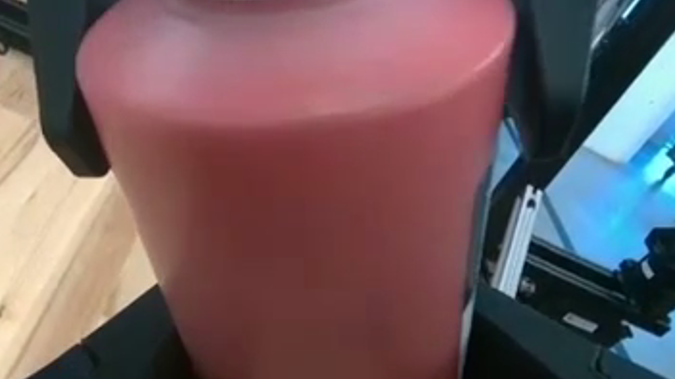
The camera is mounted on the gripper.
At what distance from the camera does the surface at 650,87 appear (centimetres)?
426.5 cm

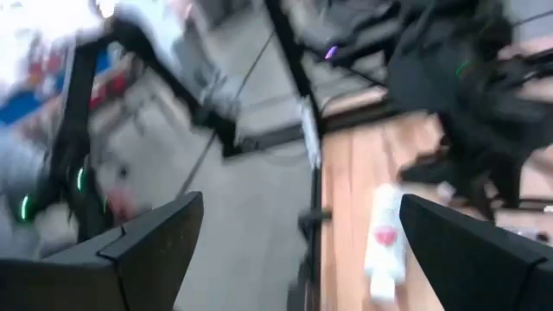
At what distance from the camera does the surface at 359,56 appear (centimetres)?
90.3 cm

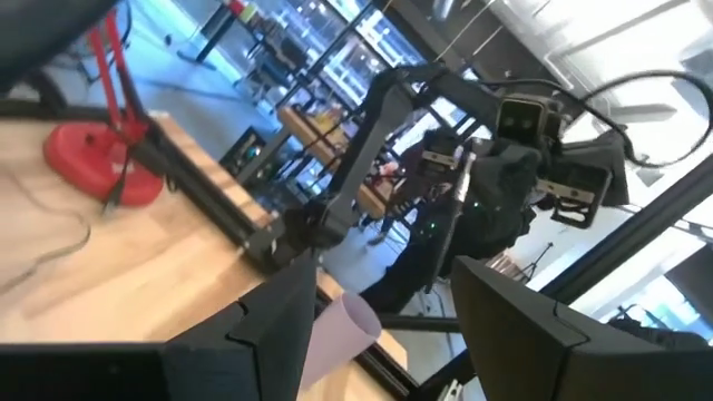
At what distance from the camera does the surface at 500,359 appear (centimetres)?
7.9 cm

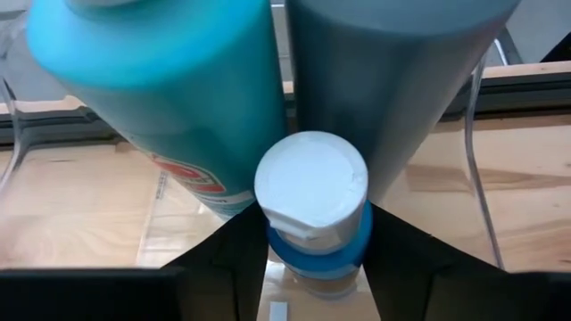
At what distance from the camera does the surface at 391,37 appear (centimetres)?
5.1 cm

